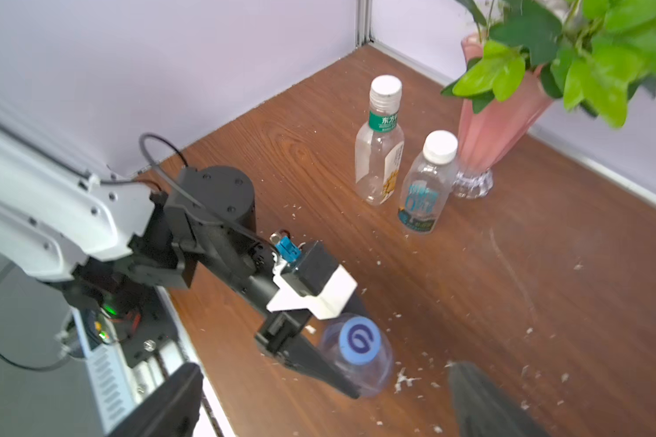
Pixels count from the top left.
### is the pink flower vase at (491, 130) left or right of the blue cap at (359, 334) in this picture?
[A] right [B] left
[A]

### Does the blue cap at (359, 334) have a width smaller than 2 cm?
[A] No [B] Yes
[A]

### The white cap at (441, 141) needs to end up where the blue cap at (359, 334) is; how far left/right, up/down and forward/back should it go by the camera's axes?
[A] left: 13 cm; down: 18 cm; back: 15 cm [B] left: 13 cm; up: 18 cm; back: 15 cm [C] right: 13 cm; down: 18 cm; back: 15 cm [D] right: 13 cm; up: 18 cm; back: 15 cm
[A]

